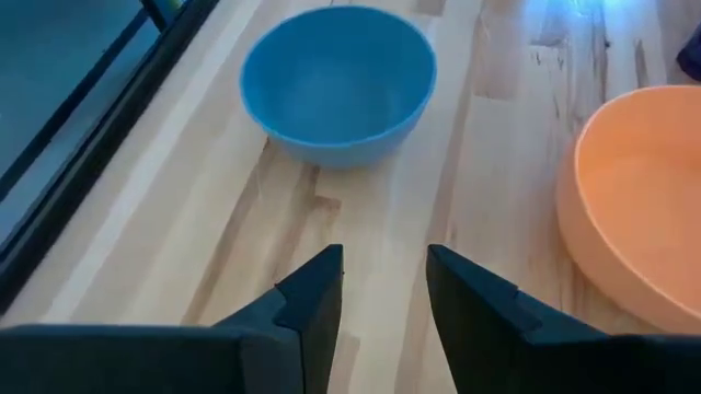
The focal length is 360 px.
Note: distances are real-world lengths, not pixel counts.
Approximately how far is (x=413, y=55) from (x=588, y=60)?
19.6 cm

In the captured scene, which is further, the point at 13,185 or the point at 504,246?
the point at 13,185

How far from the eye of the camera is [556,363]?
0.160 feet

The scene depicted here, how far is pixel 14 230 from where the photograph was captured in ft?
0.951

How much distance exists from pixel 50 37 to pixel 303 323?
7.466 feet

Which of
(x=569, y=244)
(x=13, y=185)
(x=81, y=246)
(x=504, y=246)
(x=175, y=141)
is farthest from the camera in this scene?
(x=13, y=185)

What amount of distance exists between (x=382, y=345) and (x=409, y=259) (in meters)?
0.065

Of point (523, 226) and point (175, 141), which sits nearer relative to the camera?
point (523, 226)

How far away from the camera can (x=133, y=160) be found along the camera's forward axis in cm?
33.9

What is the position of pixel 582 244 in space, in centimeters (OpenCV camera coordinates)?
(14.1, 2.7, 21.8)

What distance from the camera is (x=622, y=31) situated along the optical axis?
0.364 meters

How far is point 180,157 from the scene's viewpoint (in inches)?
13.21

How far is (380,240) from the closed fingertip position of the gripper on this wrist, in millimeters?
171

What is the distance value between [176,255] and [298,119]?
15.6 centimetres

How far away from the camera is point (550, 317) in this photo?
0.062 m

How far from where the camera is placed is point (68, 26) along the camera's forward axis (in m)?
1.688

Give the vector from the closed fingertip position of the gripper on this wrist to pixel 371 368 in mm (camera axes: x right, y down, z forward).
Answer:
(2, 94, 128)

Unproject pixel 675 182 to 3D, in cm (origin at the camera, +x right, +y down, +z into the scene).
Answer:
(25.3, -1.5, 27.6)

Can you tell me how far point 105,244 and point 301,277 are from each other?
0.973 ft

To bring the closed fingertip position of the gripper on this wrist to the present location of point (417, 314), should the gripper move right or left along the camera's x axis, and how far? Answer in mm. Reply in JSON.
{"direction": "right", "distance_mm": 36}

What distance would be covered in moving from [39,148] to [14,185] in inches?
6.39

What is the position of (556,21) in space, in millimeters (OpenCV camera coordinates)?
(220, -194, 379)

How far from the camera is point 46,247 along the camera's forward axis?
0.982 feet

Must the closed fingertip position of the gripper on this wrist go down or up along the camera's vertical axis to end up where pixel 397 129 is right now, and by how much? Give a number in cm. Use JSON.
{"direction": "up", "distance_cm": 6.7}

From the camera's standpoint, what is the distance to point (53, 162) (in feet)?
4.295

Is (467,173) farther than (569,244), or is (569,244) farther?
(467,173)

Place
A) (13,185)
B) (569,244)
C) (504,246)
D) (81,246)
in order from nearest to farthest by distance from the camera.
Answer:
1. (569,244)
2. (504,246)
3. (81,246)
4. (13,185)
